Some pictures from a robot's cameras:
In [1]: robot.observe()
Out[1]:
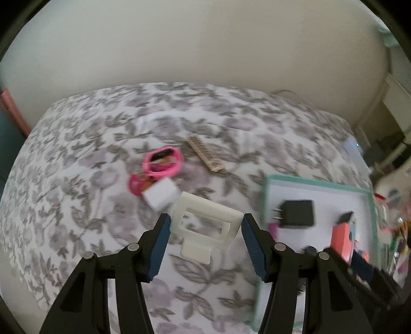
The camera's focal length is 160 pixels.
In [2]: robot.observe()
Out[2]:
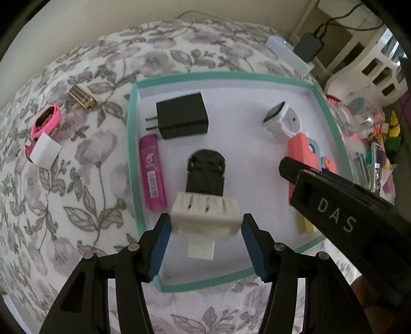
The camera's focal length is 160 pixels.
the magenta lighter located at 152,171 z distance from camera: 15.2 centimeters.
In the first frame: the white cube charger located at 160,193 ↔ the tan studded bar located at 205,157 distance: 9.8 centimeters.
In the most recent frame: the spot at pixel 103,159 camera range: 16.2 centimeters.
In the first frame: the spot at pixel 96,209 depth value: 22.2 centimeters.
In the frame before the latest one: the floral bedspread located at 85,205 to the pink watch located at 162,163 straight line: 17.1 centimeters.
